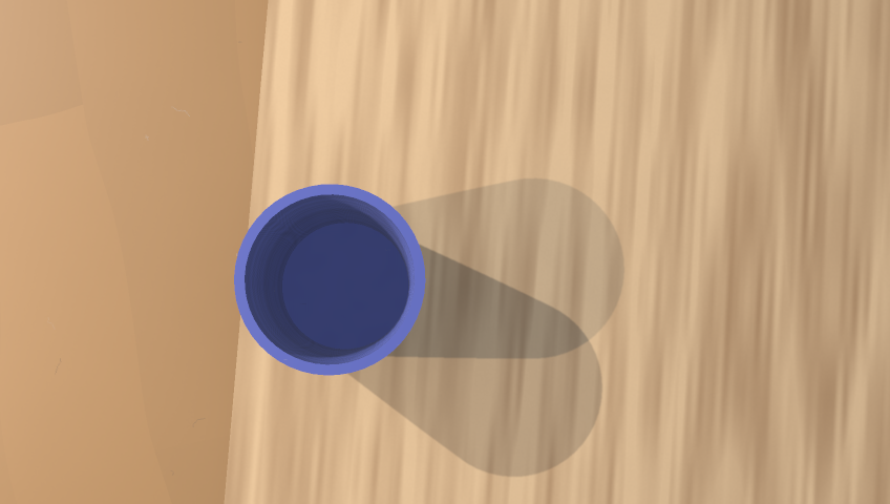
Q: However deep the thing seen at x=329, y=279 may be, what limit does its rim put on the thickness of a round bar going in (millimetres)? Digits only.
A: 44
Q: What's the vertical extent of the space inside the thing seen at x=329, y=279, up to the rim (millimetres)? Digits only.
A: 39
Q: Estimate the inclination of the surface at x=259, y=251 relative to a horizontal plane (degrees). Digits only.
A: 86
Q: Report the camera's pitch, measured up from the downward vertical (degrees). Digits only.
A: 4
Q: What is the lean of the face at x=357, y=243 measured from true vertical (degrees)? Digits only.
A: 90
